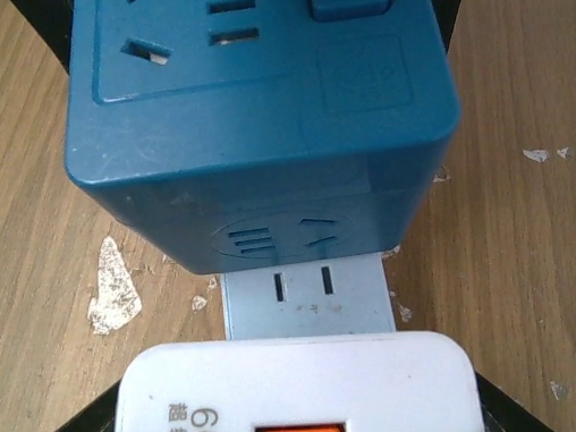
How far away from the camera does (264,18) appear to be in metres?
0.071

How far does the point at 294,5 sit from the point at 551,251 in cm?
12.9

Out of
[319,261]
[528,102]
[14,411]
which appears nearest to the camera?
[319,261]

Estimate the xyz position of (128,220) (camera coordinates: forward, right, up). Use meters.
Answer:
(0.076, -0.027, -0.001)

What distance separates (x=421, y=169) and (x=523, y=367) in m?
0.103

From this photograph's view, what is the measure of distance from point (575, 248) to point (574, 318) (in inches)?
0.96

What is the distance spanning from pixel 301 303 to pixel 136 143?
0.064m

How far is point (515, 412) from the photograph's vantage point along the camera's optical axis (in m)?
0.062

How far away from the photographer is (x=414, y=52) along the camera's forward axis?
6.6 centimetres

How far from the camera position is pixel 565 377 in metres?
0.135

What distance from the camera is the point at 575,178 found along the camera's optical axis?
0.161m

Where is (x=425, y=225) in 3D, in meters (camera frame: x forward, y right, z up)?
(0.157, 0.049, -0.003)

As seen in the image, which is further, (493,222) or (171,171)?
(493,222)

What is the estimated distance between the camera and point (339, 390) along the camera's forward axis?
0.060 metres

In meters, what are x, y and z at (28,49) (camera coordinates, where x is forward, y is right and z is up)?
(0.198, -0.114, 0.074)

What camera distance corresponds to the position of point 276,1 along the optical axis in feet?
0.235

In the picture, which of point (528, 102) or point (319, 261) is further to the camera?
point (528, 102)

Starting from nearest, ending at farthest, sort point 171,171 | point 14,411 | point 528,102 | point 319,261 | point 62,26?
point 171,171
point 62,26
point 319,261
point 14,411
point 528,102

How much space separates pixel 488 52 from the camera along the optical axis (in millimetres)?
185

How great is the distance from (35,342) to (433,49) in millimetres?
150

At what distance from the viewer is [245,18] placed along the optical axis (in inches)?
2.81

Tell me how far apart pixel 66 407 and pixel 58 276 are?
0.146ft

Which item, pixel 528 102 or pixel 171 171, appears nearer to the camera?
pixel 171 171
